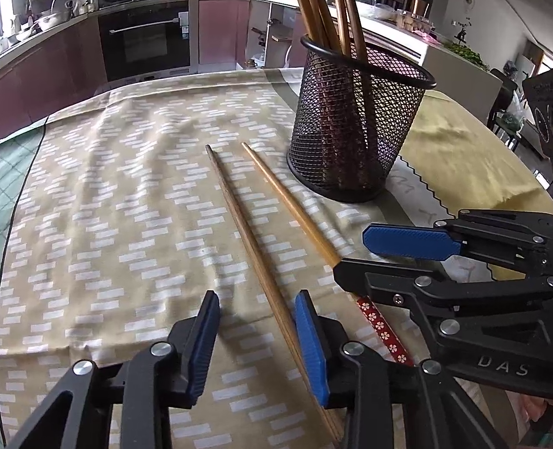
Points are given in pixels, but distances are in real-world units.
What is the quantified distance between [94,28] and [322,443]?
2.491 m

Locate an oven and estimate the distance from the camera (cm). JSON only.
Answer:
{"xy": [146, 38], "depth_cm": 162.2}

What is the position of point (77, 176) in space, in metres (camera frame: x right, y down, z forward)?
(-0.155, -0.039, 0.166)

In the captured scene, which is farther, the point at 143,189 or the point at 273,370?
the point at 143,189

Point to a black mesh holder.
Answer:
(356,124)

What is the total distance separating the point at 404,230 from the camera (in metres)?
0.140

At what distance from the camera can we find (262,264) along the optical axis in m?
0.142

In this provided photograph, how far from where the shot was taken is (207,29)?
5.825 feet

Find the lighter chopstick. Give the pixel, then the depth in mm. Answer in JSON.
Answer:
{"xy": [288, 202], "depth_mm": 173}

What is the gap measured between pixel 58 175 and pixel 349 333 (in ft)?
0.791

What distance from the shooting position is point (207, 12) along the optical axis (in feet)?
5.399

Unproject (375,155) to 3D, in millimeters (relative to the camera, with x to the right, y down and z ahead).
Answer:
(63, -44, 159)

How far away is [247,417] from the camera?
0.307 ft

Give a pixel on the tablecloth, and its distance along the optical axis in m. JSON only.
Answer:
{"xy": [99, 210], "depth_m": 0.150}

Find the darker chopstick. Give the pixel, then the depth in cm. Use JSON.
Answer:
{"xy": [248, 234], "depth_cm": 15.4}

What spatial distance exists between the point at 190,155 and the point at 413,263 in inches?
7.05

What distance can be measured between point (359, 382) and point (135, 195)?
6.62 inches

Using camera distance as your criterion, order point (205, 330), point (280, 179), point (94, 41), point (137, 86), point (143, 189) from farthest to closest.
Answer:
point (94, 41), point (137, 86), point (280, 179), point (143, 189), point (205, 330)

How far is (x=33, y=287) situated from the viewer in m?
0.107

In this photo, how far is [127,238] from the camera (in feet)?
0.464

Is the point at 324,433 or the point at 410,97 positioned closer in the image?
the point at 324,433

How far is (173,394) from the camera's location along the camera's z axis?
0.059 meters
